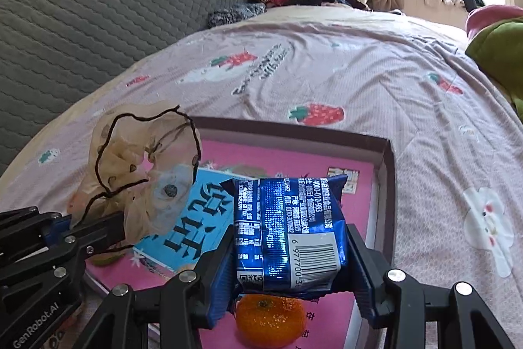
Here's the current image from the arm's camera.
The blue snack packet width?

Approximately 49 millimetres.

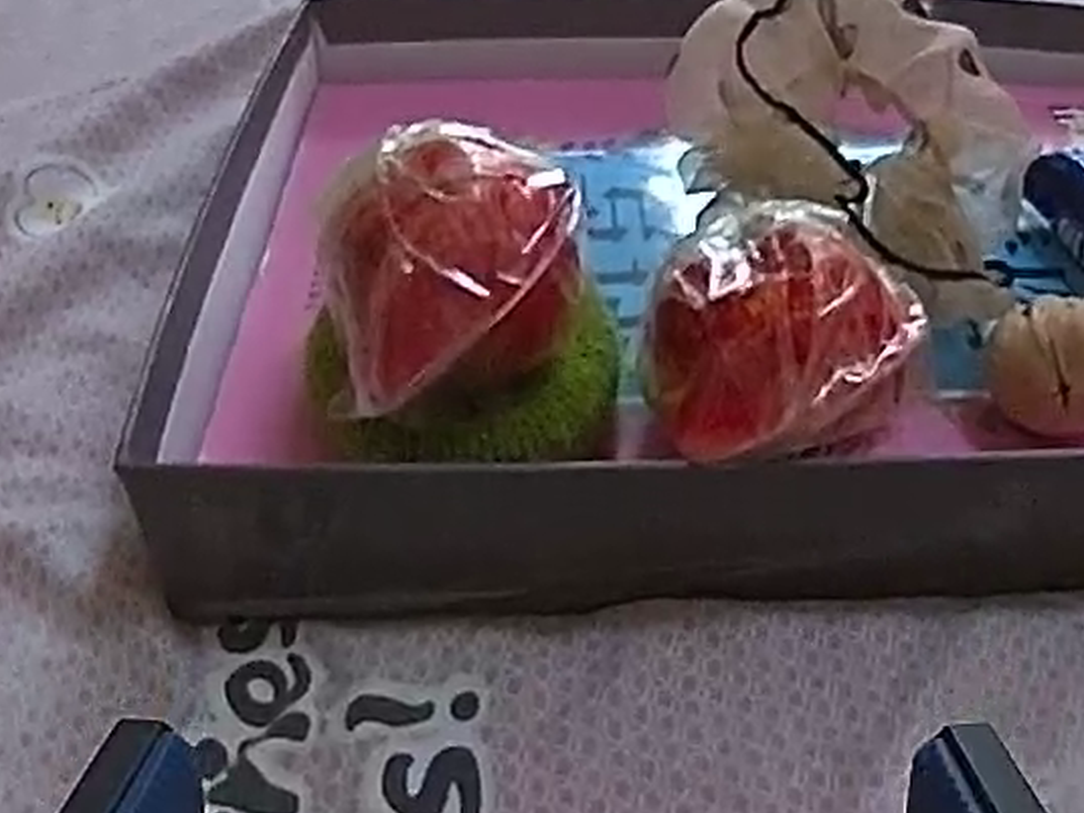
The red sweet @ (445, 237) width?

Approximately 47 millimetres.

